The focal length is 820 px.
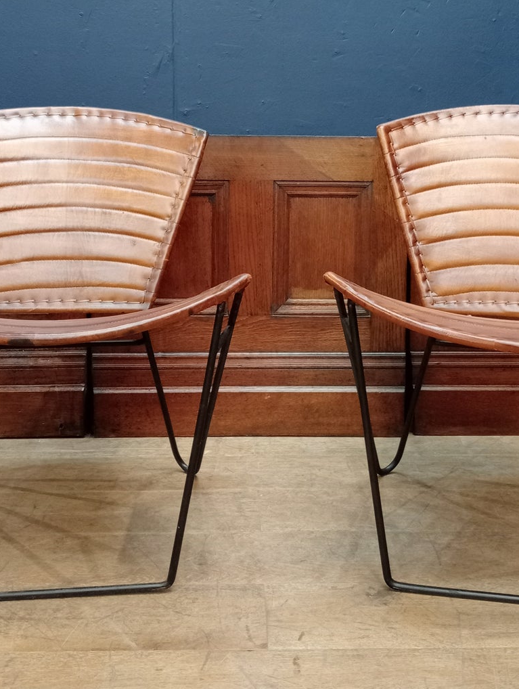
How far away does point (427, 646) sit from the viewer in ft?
3.99

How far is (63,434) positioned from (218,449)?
39 centimetres

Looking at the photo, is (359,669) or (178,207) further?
(178,207)

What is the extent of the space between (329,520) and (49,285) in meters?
0.75

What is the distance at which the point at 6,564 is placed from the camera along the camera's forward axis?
146cm

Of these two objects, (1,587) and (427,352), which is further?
(427,352)

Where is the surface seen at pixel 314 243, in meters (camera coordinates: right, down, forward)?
(0.14, -0.25, 2.03)

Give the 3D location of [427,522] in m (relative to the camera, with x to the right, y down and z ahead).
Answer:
(0.31, 0.33, 1.59)

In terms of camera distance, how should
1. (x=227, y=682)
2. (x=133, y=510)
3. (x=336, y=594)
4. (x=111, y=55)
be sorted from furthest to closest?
(x=111, y=55), (x=133, y=510), (x=336, y=594), (x=227, y=682)

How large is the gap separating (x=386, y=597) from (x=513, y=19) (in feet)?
4.67

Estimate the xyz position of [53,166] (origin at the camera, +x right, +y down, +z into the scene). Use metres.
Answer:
(-0.44, -0.38, 1.73)

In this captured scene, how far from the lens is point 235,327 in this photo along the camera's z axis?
6.89ft

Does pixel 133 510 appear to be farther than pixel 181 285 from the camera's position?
No

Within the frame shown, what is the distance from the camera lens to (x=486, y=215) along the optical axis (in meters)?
1.72

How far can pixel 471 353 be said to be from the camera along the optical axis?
80.5 inches

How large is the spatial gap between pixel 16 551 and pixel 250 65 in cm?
121

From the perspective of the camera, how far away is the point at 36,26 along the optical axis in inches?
76.6

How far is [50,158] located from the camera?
5.68ft

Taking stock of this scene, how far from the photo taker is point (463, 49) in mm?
1971

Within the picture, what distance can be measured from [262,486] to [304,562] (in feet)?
1.06

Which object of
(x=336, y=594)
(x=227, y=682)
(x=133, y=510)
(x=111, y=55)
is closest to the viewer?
(x=227, y=682)

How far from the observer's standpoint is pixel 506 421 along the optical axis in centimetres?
207

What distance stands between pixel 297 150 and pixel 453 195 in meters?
0.44
